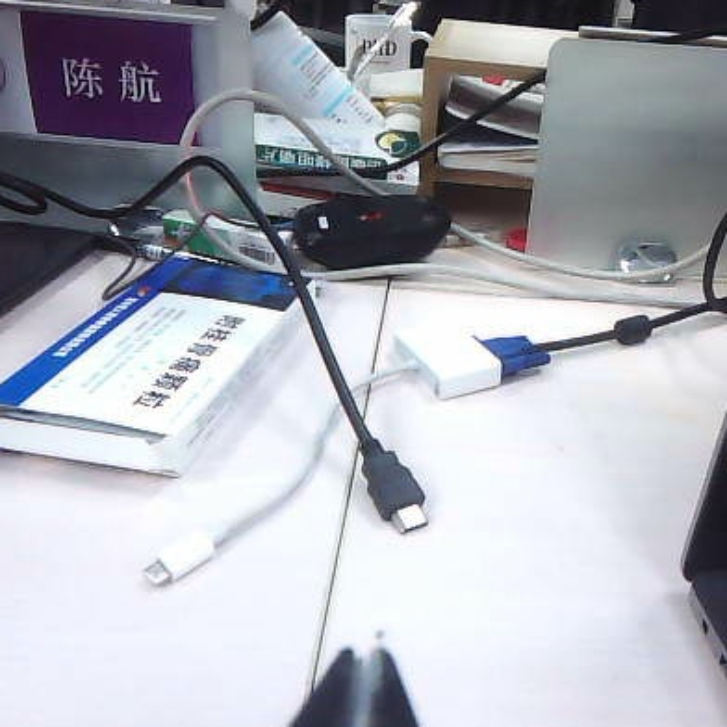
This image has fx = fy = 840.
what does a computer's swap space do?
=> It lets the OS move less-used memory pages to disk when RAM runs short.
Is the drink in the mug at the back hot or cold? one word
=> Unknown
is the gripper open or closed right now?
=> It looks nearly closed, with only a small gap between the tips.
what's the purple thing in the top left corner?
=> A name plate
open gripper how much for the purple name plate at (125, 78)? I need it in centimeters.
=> Somewhere near 7.7 cm.
